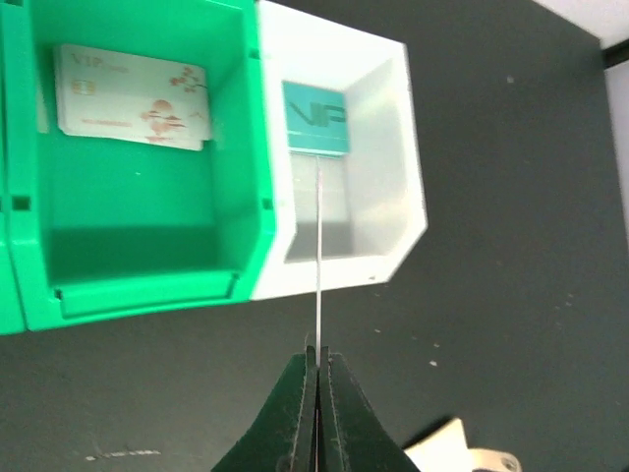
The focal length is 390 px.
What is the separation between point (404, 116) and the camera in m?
0.29

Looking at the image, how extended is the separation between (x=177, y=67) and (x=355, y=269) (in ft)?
0.63

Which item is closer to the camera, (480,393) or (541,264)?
(480,393)

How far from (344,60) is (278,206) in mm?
140

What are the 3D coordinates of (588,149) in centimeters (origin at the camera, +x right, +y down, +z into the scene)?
(43.5, -14.2, 60.9)

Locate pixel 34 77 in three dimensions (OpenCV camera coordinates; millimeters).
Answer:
(-122, -70, 165)

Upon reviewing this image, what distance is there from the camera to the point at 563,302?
1.707ft

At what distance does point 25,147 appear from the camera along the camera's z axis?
0.524 ft

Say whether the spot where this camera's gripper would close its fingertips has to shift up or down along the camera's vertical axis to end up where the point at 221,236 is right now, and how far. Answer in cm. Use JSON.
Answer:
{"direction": "up", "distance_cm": 3.5}

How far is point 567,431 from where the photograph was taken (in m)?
0.49

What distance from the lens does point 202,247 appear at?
10.69 inches

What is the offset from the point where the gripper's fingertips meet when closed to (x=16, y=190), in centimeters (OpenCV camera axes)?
(-12.3, -5.3, 6.1)

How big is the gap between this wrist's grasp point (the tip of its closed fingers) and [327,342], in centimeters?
23.1

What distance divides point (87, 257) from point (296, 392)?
0.21 m

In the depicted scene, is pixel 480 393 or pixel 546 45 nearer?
pixel 480 393

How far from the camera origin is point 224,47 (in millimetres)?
244

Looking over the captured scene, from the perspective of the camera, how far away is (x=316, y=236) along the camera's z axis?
32.2 cm

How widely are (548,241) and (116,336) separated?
52.2 centimetres

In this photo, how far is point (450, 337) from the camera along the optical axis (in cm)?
39.8

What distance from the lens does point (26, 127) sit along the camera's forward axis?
0.16m

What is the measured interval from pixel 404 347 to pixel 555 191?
1.161ft

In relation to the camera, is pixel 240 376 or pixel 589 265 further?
pixel 589 265

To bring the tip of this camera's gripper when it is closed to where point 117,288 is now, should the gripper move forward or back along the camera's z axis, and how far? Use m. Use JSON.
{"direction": "forward", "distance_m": 0.107}

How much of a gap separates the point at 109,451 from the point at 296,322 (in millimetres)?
147

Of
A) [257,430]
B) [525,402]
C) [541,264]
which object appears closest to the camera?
[257,430]

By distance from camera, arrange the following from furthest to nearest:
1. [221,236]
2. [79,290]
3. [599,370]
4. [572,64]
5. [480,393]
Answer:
[572,64]
[599,370]
[480,393]
[221,236]
[79,290]

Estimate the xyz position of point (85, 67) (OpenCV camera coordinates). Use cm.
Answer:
(-14.3, -10.6, 23.6)
